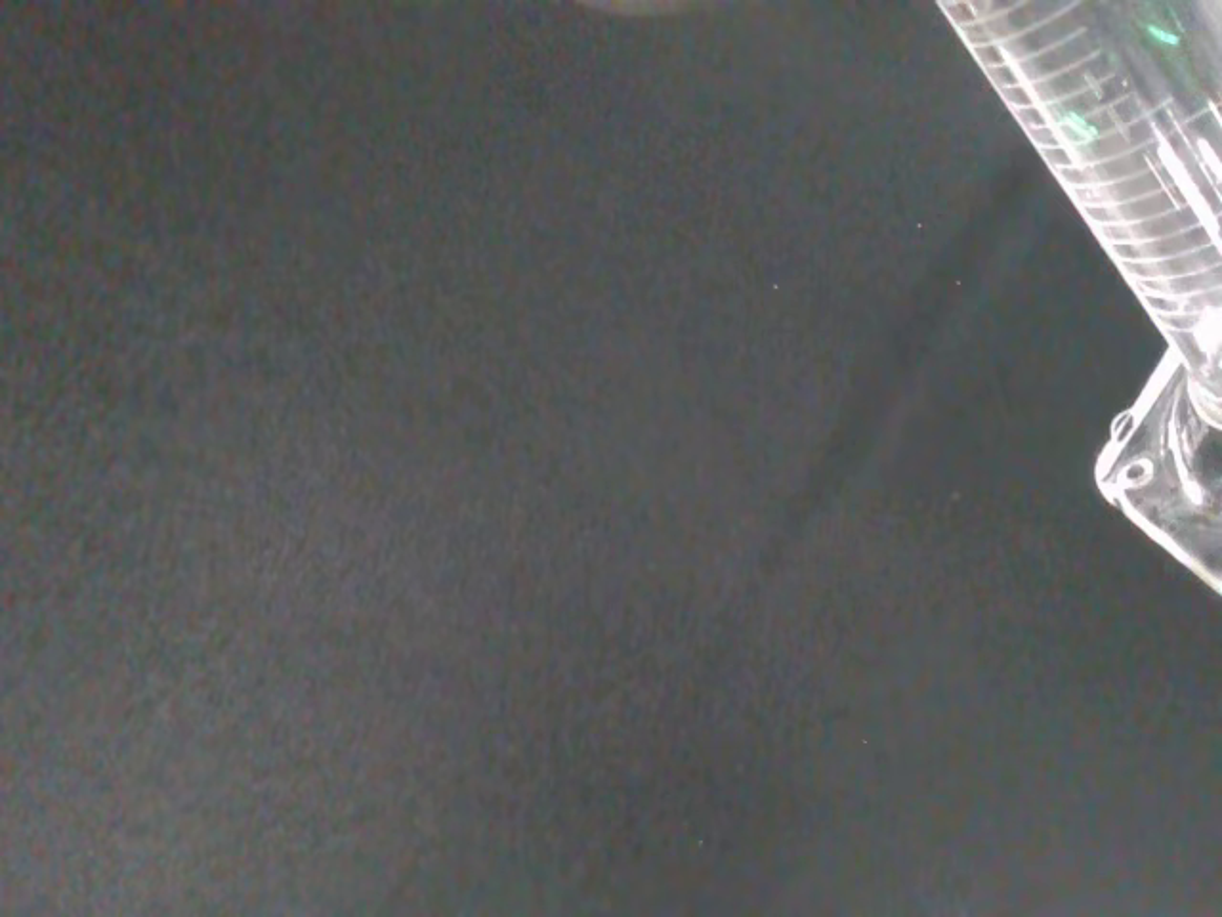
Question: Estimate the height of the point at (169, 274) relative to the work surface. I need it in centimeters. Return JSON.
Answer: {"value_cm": 0.0}

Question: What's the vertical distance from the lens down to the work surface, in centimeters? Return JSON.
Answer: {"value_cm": 26.6}

